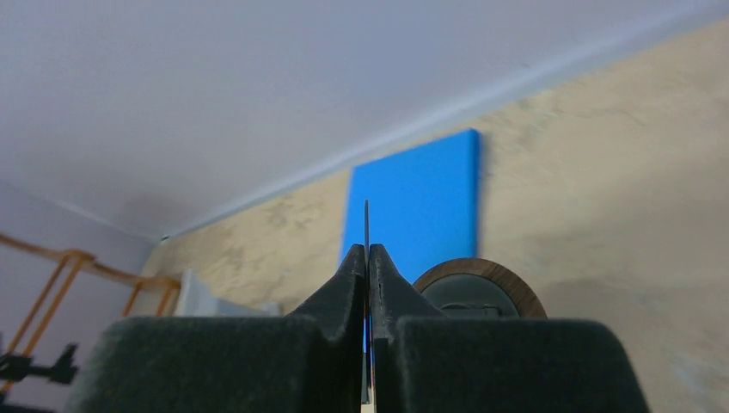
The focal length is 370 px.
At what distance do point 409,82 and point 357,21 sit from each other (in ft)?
0.286

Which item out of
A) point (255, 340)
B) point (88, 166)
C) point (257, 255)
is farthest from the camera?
point (88, 166)

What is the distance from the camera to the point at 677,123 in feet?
0.869

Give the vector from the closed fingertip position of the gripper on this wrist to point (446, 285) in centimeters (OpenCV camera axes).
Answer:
(4.3, 2.5, 5.6)

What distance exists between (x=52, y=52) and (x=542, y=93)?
21.39 inches

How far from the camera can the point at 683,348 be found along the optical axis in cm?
20.8

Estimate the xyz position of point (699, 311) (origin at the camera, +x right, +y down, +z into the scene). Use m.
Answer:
(0.187, 0.057, 0.211)

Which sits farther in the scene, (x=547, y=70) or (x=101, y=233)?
(x=101, y=233)

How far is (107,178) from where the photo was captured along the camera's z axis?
26.26 inches

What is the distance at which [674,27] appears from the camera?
1.010 ft

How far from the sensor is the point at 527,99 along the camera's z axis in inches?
14.33

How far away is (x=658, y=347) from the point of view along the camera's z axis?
0.705 ft

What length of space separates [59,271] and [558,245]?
2.640 ft

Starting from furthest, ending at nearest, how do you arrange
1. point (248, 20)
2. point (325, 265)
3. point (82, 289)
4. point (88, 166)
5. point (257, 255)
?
point (82, 289) → point (88, 166) → point (257, 255) → point (325, 265) → point (248, 20)

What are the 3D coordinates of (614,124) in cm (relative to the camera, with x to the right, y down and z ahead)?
(19.4, -7.1, 29.5)

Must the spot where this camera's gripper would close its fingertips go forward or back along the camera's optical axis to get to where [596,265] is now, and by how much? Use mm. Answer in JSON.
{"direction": "forward", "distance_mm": 107}

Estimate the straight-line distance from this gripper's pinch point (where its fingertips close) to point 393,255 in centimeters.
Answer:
22.3

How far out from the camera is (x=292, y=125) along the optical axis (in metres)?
0.490

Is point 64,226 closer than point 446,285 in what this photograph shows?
No

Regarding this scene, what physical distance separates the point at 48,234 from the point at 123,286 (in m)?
0.175

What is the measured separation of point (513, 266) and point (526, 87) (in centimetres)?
19.5

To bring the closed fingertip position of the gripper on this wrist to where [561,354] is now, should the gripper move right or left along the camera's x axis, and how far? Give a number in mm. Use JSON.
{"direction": "right", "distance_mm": 18}

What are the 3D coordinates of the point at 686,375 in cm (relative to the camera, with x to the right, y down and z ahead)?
(17.3, 8.9, 20.2)

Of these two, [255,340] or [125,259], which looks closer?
[255,340]

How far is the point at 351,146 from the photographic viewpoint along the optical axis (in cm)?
51.4

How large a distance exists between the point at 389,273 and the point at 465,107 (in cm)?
35.8

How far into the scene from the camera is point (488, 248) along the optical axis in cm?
31.5
